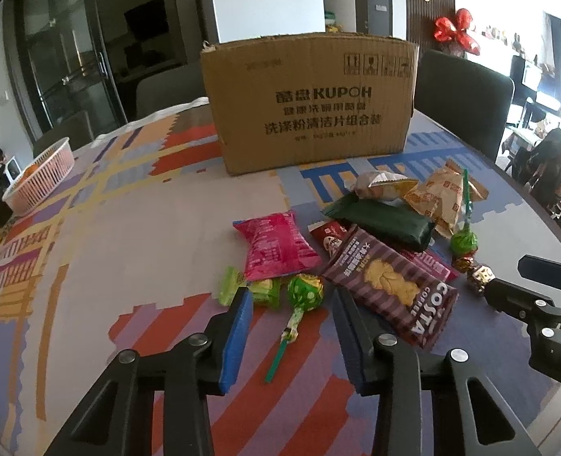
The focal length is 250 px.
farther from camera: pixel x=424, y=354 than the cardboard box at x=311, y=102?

no

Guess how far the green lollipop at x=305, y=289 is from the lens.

~14.9 centimeters

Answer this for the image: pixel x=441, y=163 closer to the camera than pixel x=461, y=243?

no

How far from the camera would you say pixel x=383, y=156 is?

~28.6 centimeters

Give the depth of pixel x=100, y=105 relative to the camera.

~117.6 centimeters

